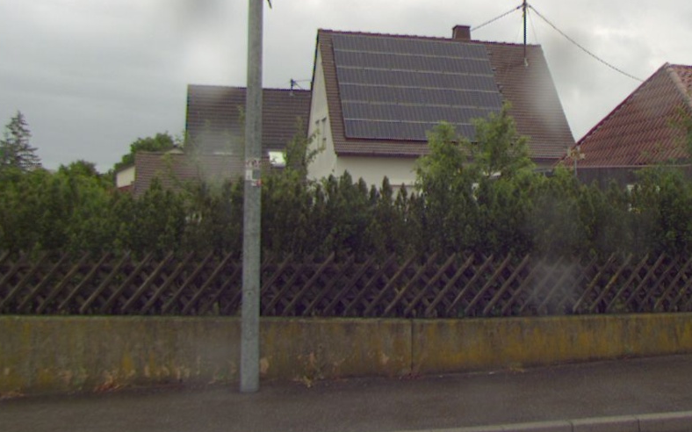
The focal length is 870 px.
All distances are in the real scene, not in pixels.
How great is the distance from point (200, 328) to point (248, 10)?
275 cm

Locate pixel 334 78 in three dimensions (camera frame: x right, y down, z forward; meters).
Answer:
(-0.41, -4.92, 32.30)

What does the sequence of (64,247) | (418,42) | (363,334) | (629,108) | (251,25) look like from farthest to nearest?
1. (418,42)
2. (629,108)
3. (64,247)
4. (363,334)
5. (251,25)

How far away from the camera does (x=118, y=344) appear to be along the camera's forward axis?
806 centimetres

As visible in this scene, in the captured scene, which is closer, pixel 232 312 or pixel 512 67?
pixel 232 312

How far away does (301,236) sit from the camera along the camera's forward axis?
8276 millimetres

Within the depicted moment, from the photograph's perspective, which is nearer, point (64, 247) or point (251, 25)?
point (251, 25)

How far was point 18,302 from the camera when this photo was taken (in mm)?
8422

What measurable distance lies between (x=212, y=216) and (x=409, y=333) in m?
2.22

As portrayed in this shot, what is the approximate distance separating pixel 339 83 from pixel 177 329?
24805mm

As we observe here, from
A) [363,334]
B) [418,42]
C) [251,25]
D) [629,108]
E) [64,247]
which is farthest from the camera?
[418,42]

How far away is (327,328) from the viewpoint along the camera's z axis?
7.91 meters

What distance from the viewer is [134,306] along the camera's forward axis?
820cm

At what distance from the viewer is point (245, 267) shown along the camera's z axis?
7.61 meters

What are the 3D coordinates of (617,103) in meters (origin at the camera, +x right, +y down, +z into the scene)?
(7.37, -2.95, 23.03)

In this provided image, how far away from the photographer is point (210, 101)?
53.1 meters

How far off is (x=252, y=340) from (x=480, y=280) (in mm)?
2259

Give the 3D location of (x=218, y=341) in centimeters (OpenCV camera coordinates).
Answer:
(-113, 108, 797)

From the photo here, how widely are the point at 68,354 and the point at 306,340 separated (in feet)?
7.04

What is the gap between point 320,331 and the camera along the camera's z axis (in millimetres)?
7926

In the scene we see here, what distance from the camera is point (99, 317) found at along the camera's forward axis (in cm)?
809

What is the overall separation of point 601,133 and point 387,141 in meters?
9.02
